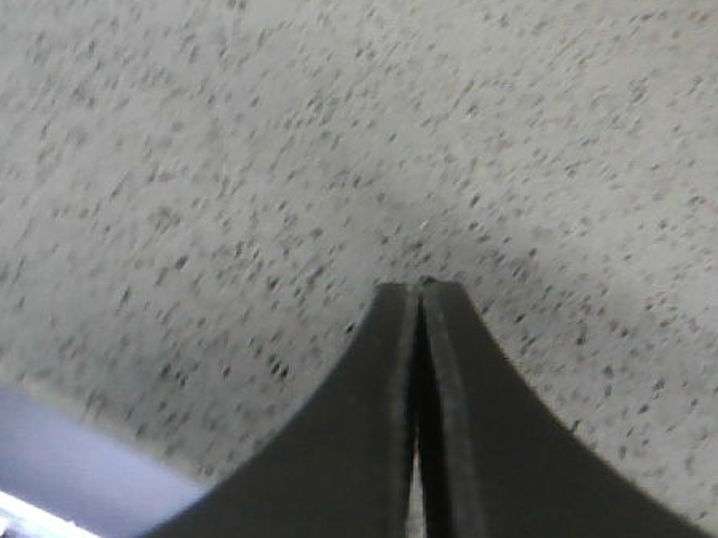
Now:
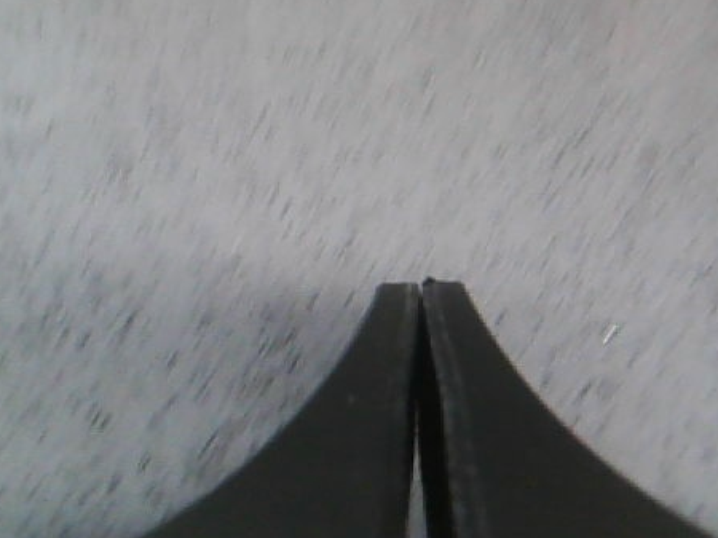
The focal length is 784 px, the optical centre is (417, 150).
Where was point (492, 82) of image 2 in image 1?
[707, 113]
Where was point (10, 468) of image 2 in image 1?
[193, 398]
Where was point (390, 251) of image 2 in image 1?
[567, 280]
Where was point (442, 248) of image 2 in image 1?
[618, 292]
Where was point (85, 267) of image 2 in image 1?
[279, 209]
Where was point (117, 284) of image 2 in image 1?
[307, 237]
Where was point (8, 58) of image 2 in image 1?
out of view
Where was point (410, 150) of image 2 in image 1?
[608, 171]
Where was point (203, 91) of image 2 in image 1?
[415, 38]
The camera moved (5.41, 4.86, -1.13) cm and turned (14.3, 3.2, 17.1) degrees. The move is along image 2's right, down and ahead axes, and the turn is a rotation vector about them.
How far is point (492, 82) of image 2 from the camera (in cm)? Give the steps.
In image 1: (707, 113)
Lens distortion: small
Corrected for the turn = (707, 113) rotated by (-14.3, -3.2, -17.1) degrees = (666, 230)
Parallax in x = 666 - 492 = 174 px
Pixels from centre = 666 - 417 = 249 px
Depth = (focal length · move right - pixels from centre · move ahead) / parallax = (784 · 5.41 - 249 · (-1.13)) / 174 = (4241.44 - (-281.37)) / 174 = 4522.81 / 174 = 26.0 cm
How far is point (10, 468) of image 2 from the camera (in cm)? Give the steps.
In image 1: (193, 398)
Lens distortion: small
Corrected for the turn = (193, 398) rotated by (-14.3, -3.2, -17.1) degrees = (240, 715)
Parallax in y = 715 - 468 = 247 px
Pixels from centre = 715 - 150 = 565 px
Depth = (focal length · move down - pixels from centre · move ahead) / parallax = (784 · 4.86 - 565 · (-1.13)) / 247 = (3810.24 - (-638.45)) / 247 = 4448.69 / 247 = 18.0 cm
